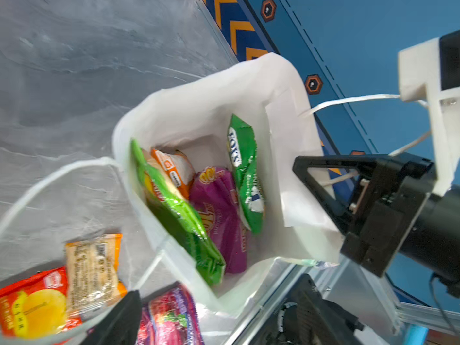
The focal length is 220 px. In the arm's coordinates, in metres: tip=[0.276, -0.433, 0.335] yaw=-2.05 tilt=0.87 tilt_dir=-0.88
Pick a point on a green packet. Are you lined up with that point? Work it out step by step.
Green packet: at (177, 215)
Spot straight below the gripper: (138, 268)
Error right in the image ≈ 0.011 m
Error up in the image ≈ 0.054 m
Image right, in the arm's axes = (cos(yaw), sin(yaw)) = (cos(-2.05), sin(-2.05)) = (-0.461, -0.887)
Image up, in the arm's axes = (-sin(yaw), cos(yaw)) = (0.887, -0.461)
Move = error right · image right + error up · image up = 0.011 · (-0.461, -0.887) + 0.054 · (0.887, -0.461) = (0.043, -0.035) m
New position = tip + move = (0.276, -0.433) + (0.043, -0.035) = (0.319, -0.468) m
Length of the move = √(0.043² + (-0.035)²) = 0.055 m
Lined up (within 0.02 m)? 0.055 ≥ 0.02, so no
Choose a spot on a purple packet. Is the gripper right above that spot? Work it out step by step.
Purple packet: at (212, 192)
Spot straight below the gripper: (138, 268)
Error right in the image ≈ 0.070 m
Error up in the image ≈ 0.094 m
Image right, in the arm's axes = (cos(yaw), sin(yaw)) = (cos(-2.05), sin(-2.05)) = (-0.461, -0.887)
Image up, in the arm's axes = (-sin(yaw), cos(yaw)) = (0.887, -0.461)
Move = error right · image right + error up · image up = 0.070 · (-0.461, -0.887) + 0.094 · (0.887, -0.461) = (0.051, -0.105) m
New position = tip + move = (0.276, -0.433) + (0.051, -0.105) = (0.327, -0.538) m
Length of the move = √(0.051² + (-0.105)²) = 0.117 m
Lined up (within 0.02 m)? 0.117 ≥ 0.02, so no
